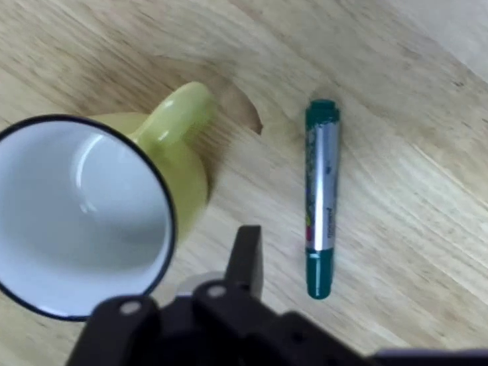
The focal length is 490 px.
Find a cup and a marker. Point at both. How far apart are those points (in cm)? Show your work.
Cup: pixel (85, 193), depth ≈ 29.0 cm
Marker: pixel (323, 113), depth ≈ 26.7 cm
Offset in the image plane ≈ 14.8 cm
Depth offset = 29.0 − 26.7 = 2.3 cm
Distance = √(offset in the image plane² + depth offset²) = √(14.8² + 2.3²) = 15.0 cm
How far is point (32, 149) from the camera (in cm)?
23.0
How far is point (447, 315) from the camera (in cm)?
30.9
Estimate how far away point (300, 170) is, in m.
0.293
